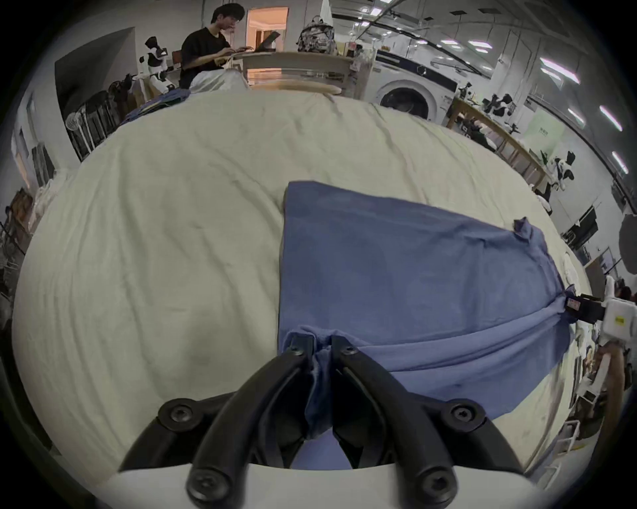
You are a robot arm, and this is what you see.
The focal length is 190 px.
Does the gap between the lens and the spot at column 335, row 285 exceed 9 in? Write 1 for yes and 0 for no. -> 0
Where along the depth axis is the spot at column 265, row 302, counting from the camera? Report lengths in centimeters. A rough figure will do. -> About 14 cm.
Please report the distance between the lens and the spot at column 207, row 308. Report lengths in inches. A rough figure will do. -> About 5 in from the camera.
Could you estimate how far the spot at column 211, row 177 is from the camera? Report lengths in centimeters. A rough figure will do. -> 20 cm or so.
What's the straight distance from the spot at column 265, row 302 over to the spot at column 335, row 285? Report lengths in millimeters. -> roughly 59 mm
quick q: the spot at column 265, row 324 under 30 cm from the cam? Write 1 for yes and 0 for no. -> 1
